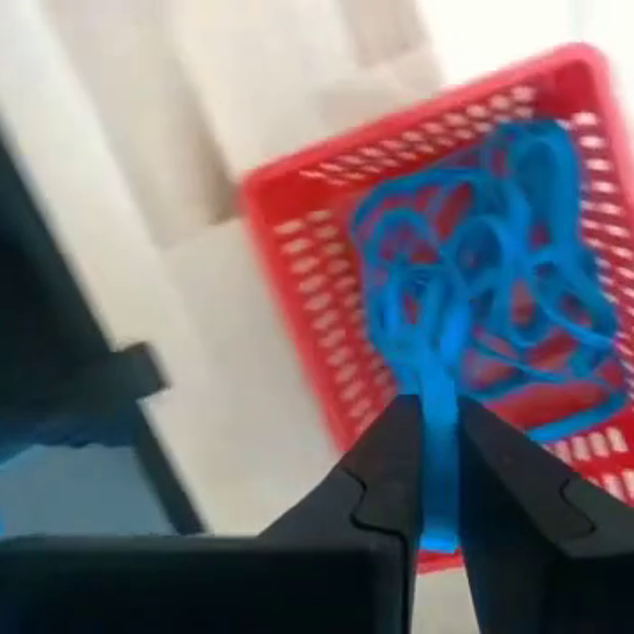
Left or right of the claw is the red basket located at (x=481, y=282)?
right
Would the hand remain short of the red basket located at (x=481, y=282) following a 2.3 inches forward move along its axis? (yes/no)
yes
